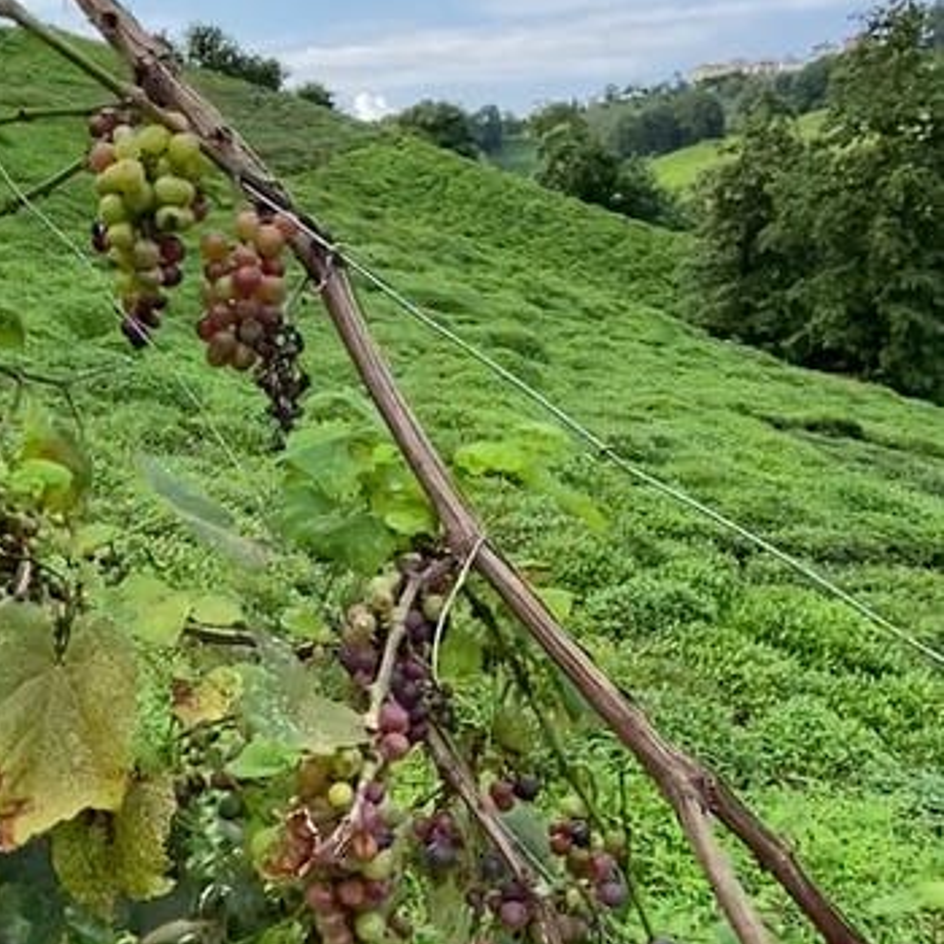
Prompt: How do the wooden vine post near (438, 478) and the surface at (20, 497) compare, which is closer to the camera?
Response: the wooden vine post near (438, 478)

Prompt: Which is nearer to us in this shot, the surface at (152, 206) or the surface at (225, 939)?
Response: the surface at (152, 206)

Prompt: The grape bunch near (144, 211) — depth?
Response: roughly 1.19 metres

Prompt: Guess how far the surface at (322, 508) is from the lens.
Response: roughly 1.54 metres

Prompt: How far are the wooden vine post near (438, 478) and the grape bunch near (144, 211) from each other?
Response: roughly 0.22 metres

